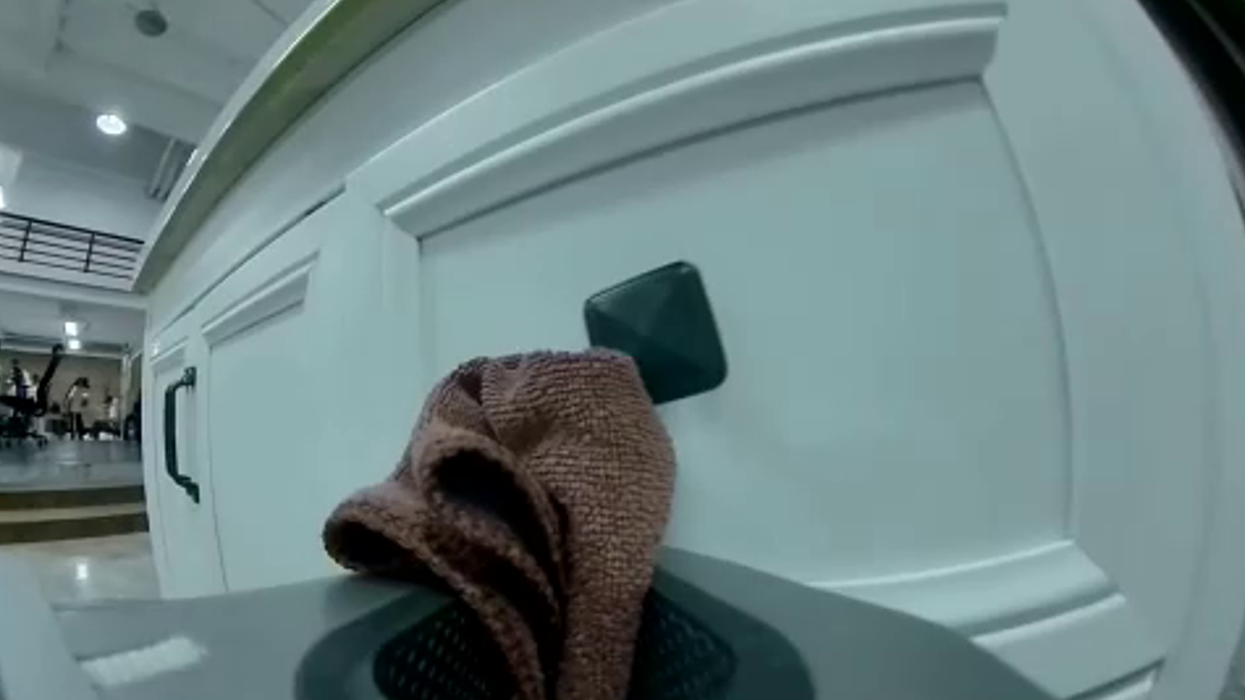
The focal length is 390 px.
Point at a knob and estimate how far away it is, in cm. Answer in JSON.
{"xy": [659, 331], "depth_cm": 8.8}
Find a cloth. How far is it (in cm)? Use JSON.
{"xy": [525, 575], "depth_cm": 7.5}
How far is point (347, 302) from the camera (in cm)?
16.7
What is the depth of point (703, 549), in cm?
9.7
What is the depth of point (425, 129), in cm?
14.7
